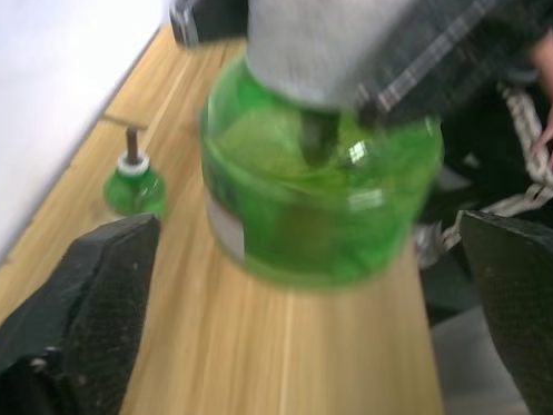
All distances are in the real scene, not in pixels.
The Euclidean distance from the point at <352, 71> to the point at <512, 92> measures 979 millimeters.
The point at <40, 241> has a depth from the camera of 310 millimeters.
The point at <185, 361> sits 267 millimeters from the camera.
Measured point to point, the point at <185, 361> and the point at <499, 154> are 862 millimeters apart.
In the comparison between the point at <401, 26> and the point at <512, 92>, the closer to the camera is the point at <401, 26>.
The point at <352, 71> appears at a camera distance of 73 millimeters.
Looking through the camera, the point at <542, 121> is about 884 millimeters away.
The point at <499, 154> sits 918 millimeters from the camera.
